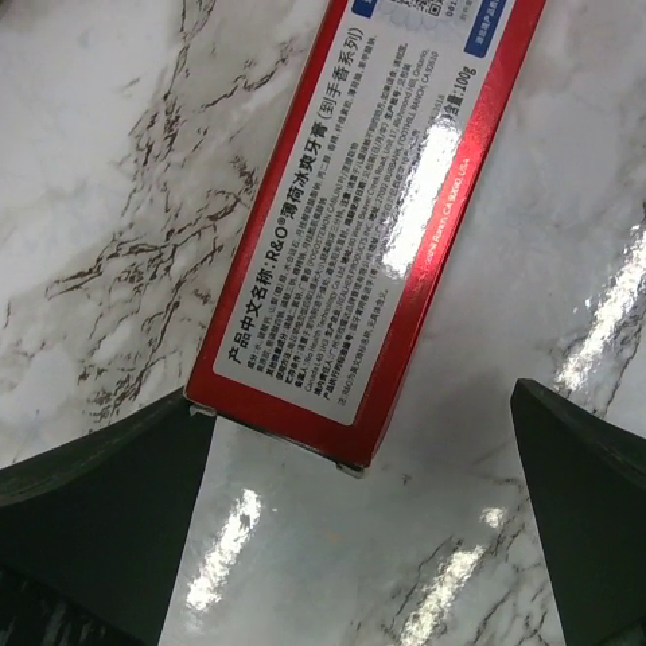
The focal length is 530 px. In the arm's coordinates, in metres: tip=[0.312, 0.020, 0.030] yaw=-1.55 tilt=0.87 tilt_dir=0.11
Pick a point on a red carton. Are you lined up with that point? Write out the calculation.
Red carton: at (404, 90)
Going straight down, the gripper lands at: (361, 395)
Offset right in the picture ~ 0.015 m
Offset up in the picture ~ 0.074 m
Picture right, in the arm's axes = (cos(yaw), sin(yaw)) = (cos(-1.55), sin(-1.55)) = (0.021, -1.000)
Picture up, in the arm's axes = (-sin(yaw), cos(yaw)) = (1.000, 0.021)
Move = offset right * picture right + offset up * picture up = 0.015 * (0.021, -1.000) + 0.074 * (1.000, 0.021) = (0.074, -0.013) m
New position = tip + move = (0.312, 0.020) + (0.074, -0.013) = (0.386, 0.007) m
Distance to move = sqrt(0.074**2 + (-0.013)**2) = 0.075 m
Lined up (within 0.02 m)? 0.075 >= 0.02, so no
